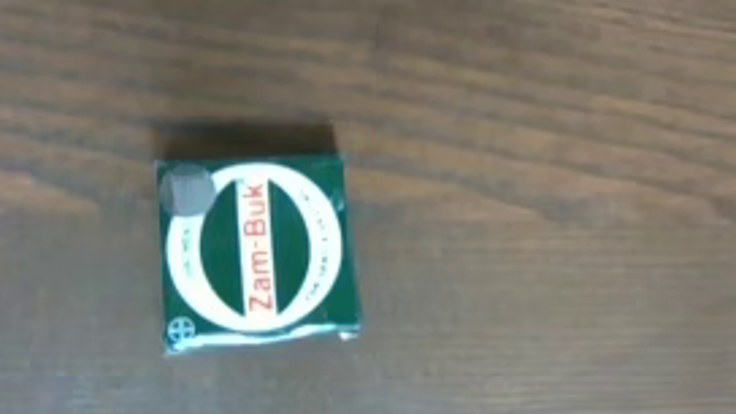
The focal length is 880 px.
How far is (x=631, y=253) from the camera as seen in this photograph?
353mm

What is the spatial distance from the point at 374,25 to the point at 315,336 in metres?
0.121

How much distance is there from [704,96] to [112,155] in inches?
9.41

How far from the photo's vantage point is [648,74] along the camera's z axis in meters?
0.365

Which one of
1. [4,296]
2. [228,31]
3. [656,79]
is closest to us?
[4,296]

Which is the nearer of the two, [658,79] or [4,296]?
[4,296]

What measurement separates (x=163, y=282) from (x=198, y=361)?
3.8cm

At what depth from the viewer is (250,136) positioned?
1.111 ft

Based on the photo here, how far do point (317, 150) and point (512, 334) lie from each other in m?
0.103

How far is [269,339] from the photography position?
307 mm

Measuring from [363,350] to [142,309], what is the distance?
0.077 meters

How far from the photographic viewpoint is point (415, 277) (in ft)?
1.116

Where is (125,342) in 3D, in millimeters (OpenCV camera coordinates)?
(-79, 46, 324)

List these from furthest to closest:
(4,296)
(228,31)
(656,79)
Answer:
1. (656,79)
2. (228,31)
3. (4,296)

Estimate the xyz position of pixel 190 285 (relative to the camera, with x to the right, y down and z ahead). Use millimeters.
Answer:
(-55, 25, 304)

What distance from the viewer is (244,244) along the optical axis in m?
0.308

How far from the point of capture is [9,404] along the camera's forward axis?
1.040 ft

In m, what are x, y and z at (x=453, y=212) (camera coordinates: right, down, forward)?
(0.034, 0.002, 0.345)

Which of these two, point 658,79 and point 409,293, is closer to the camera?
point 409,293

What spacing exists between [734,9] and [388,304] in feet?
0.673

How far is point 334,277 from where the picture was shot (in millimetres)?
312

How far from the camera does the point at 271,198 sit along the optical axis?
12.27 inches

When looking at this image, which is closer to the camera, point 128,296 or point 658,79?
point 128,296
